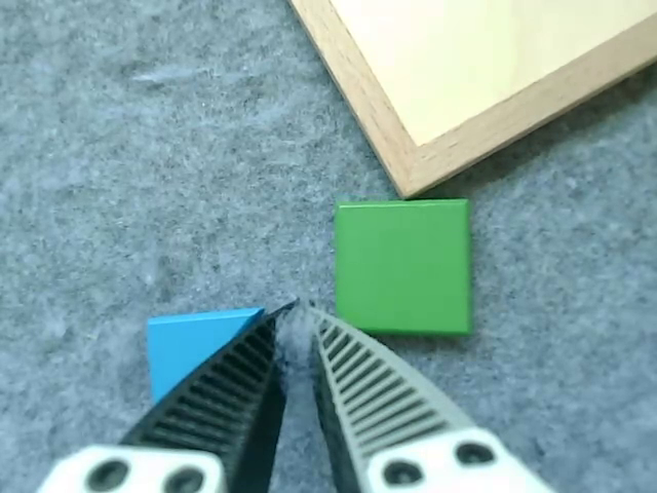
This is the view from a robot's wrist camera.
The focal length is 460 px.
For a two-finger grasp, how wide is the green square, in centimetres?
3.4
distance camera the green square
[centimetres]
12.0
